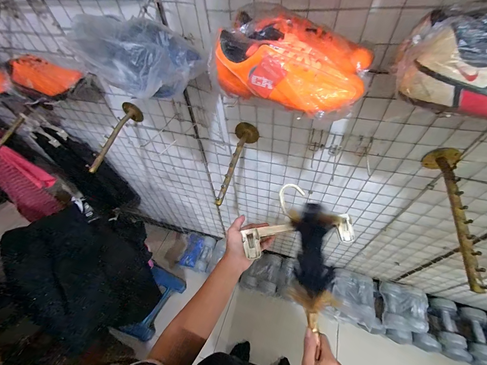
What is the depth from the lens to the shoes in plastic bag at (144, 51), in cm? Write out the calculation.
Edge pixels: (74, 16), (193, 79)
Physical size across the view ≈ 24.2 cm
Apparent size = √((193 − 74)² + (79 − 16)²) = 135 px
Focal length ≈ 200 px
Distance = focal length × physical size / apparent size = 200 × 24.2 / 135 = 35.9 cm
